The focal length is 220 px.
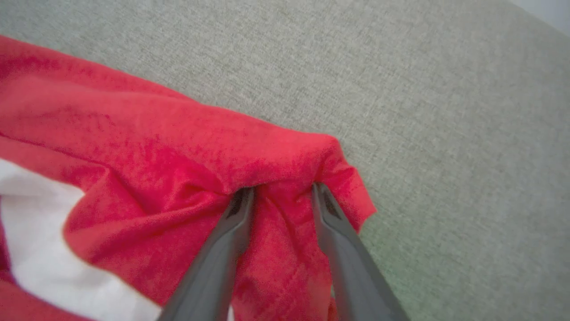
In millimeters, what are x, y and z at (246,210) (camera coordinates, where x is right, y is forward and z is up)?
(-15, 89, -13)

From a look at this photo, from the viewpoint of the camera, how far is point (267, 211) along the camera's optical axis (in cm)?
10.2

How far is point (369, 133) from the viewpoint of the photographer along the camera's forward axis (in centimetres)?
10.6

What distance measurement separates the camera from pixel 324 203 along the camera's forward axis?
0.299ft

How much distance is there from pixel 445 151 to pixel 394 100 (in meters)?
0.04

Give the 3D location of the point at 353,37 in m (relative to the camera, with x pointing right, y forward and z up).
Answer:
(0.038, 0.118, 0.076)

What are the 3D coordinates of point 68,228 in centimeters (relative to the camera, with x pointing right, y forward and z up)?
(-9.0, 8.8, -2.2)

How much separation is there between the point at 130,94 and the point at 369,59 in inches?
4.78

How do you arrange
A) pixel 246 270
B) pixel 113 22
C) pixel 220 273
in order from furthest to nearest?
pixel 113 22 → pixel 246 270 → pixel 220 273

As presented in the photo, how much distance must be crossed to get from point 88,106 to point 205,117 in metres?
0.06

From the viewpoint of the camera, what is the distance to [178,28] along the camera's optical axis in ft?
0.39

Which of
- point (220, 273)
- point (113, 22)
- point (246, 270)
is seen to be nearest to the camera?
point (220, 273)

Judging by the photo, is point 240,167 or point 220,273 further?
point 240,167

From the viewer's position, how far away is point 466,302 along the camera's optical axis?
0.09 m

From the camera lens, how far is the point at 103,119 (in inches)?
3.87

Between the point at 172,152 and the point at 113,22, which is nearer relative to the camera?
the point at 172,152

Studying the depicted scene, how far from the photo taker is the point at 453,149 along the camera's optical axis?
0.344 feet

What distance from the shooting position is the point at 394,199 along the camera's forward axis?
3.93 inches

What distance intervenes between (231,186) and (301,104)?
0.05 metres

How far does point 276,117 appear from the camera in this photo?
0.11 meters

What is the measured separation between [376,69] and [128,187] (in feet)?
0.44

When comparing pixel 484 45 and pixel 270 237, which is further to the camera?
pixel 484 45
